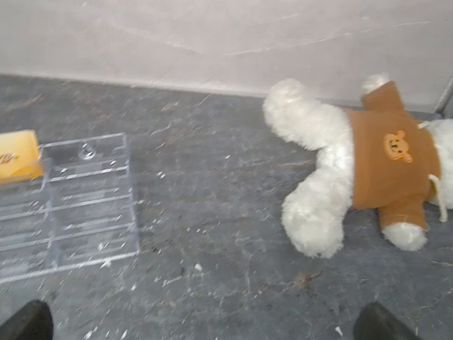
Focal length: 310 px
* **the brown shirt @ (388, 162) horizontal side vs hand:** right
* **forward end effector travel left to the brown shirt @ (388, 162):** 26.6 centimeters
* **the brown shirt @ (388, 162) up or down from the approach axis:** down
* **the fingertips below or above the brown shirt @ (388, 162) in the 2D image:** below
